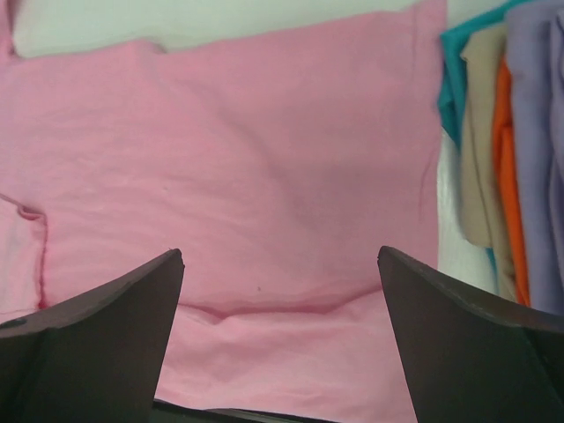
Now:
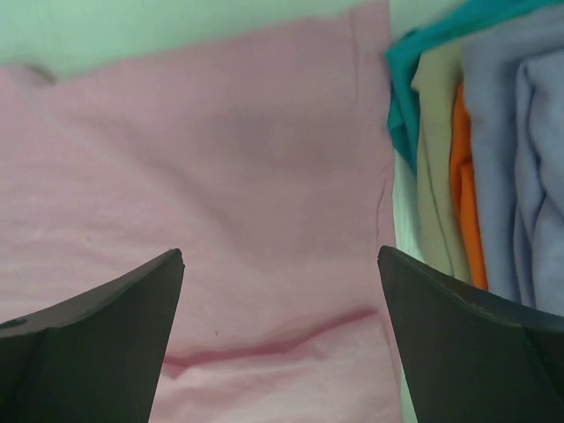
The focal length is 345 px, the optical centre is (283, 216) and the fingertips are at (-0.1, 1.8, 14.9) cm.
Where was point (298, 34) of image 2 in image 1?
[367, 23]
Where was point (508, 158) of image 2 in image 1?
[544, 113]
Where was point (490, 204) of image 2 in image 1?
[528, 158]
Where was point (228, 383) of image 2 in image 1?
[262, 340]
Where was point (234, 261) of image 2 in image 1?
[286, 220]
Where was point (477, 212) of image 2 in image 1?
[515, 170]
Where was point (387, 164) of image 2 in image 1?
[434, 139]
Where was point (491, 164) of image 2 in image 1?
[529, 118]
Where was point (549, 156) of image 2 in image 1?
out of view
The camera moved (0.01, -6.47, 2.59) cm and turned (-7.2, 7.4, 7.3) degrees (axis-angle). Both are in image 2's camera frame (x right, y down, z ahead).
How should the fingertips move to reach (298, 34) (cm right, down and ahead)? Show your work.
Match in image 1: (367, 23)
Lens distortion: small
With the camera's turn undone = (367, 23) rotated by (7.2, -7.4, -7.3) degrees = (297, -41)
Shift in y = -41 − 34 = -75 px
Pixels from centre = -41 − 216 = -257 px
Depth = (focal length × move down − pixels from centre × move ahead) ÷ shift = (345 × (-6.47) − (-257) × 2.59) ÷ (-75) = (-2232.15 − (-665.63)) ÷ (-75) = -1566.52 ÷ (-75) = 20.9 cm
Right of the camera = (x − centre x) × depth ÷ focal length = (298 − 283) × 20.9 ÷ 345 = 0.9 cm
Down from the camera = (y − centre y) × depth ÷ focal length = (34 − 216) × 20.9 ÷ 345 = -11.0 cm
Offset = (right, down, depth) − fingertips = (0.9, -11.0, 20.9) − (-0.1, 1.8, 14.9) = (1.0, -12.8, 6.0) cm
If I closed now, would that point be between the fingertips? no
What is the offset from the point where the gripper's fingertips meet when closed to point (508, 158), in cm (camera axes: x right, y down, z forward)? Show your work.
Match in image 1: (544, 113)
Lens distortion: small
With the camera's turn undone = (544, 113) rotated by (7.2, -7.4, -7.3) degrees = (474, 45)
Shift in y = 45 − 158 = -113 px
Pixels from centre = 45 − 216 = -171 px
Depth = (focal length × move down − pixels from centre × move ahead) ÷ shift = (345 × (-6.47) − (-171) × 2.59) ÷ (-113) = (-2232.15 − (-442.89)) ÷ (-113) = -1789.26 ÷ (-113) = 15.8 cm
Right of the camera = (x − centre x) × depth ÷ focal length = (508 − 283) × 15.8 ÷ 345 = 10.3 cm
Down from the camera = (y − centre y) × depth ÷ focal length = (158 − 216) × 15.8 ÷ 345 = -2.7 cm
Offset = (right, down, depth) − fingertips = (10.3, -2.7, 15.8) − (-0.1, 1.8, 14.9) = (10.4, -4.5, 0.9) cm
If I closed now, would that point be between the fingertips? no
